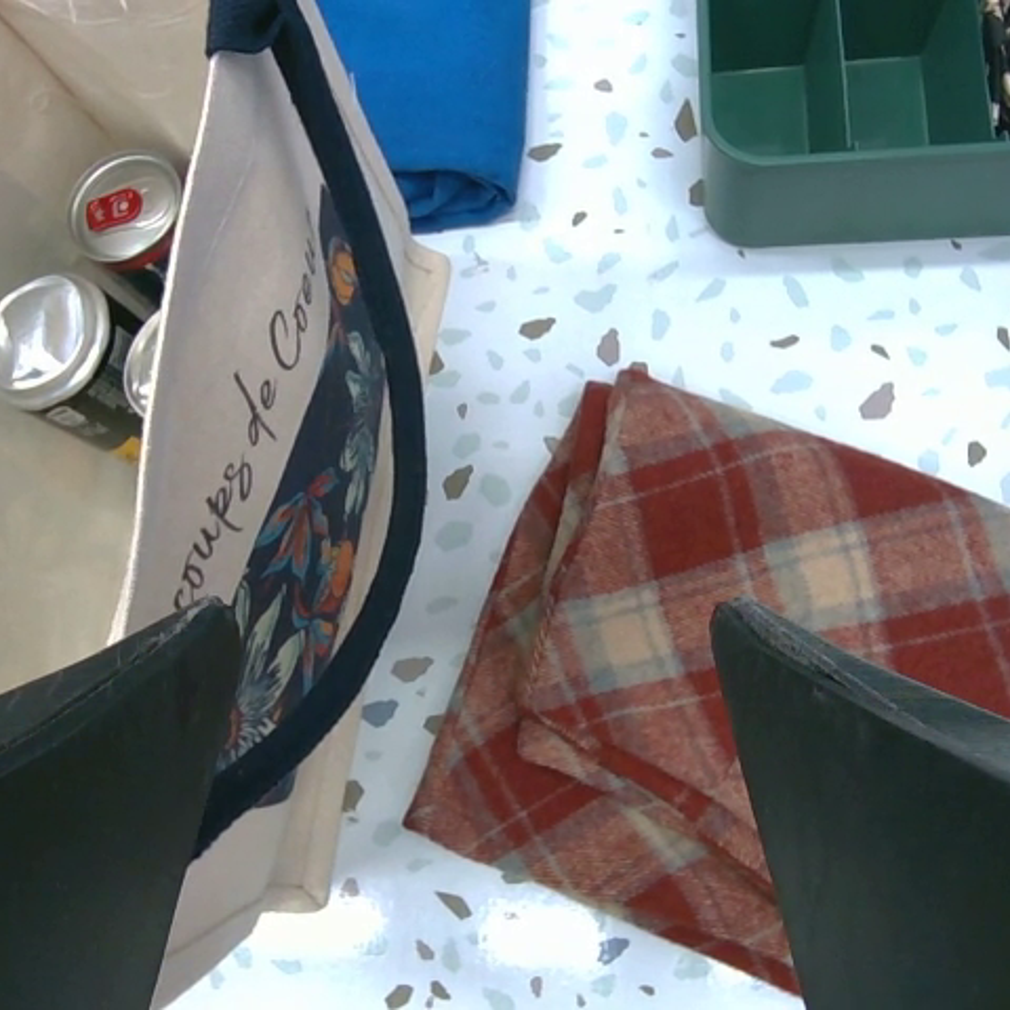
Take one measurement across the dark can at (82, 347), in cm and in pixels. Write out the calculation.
Real size ≈ 5.2 cm
Opposite edges: (48, 419), (108, 296)
Apparent size = sqrt((108 - 48)^2 + (419 - 296)^2) = 137 px
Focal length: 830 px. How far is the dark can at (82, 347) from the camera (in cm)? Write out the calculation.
Distance from the camera = focal length * real size / apparent size = 830 * 5.2 / 137 = 31.5 cm
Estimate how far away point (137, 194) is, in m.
0.336
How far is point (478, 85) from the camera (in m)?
0.441
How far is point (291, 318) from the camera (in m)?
0.250
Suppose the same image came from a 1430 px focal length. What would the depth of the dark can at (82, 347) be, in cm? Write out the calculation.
Distance from the camera = focal length * real size / apparent size = 1430 * 5.2 / 137 = 54.3 cm
